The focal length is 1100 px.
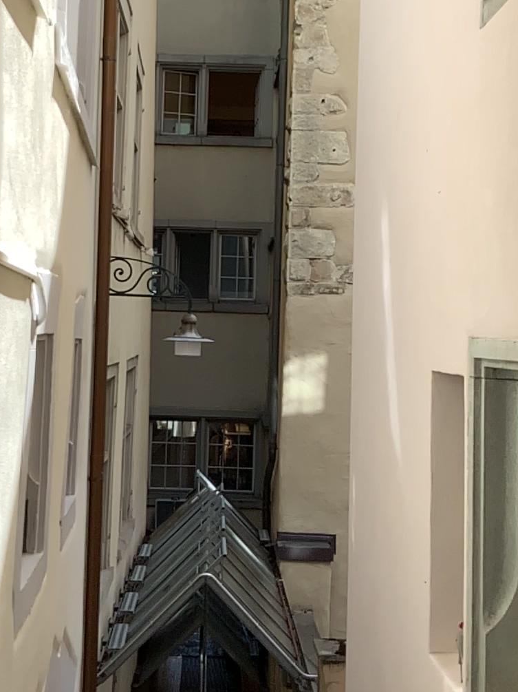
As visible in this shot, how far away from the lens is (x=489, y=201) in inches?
153

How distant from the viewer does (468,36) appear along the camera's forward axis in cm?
421

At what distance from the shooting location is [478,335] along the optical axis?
13.1ft

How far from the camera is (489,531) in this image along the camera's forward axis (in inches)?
156

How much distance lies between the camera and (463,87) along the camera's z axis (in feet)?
14.0
